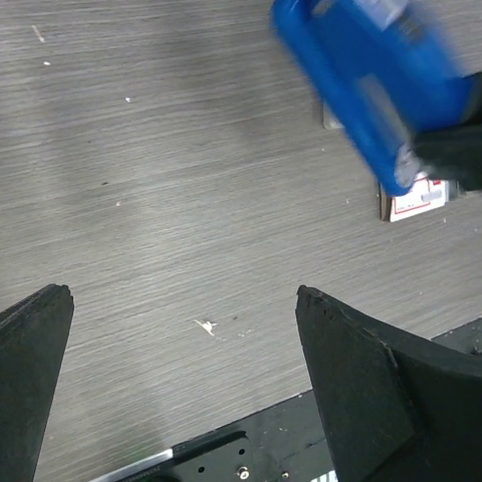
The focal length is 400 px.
**Question:** how far forward must the claw go to be level with the blue stapler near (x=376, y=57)
Give it in centimeters. Just the number.
**Answer:** 7.7

**Question:** Determine whether the blue stapler is positioned to the right of the gripper in the frame. (Y/N)
**Answer:** Y

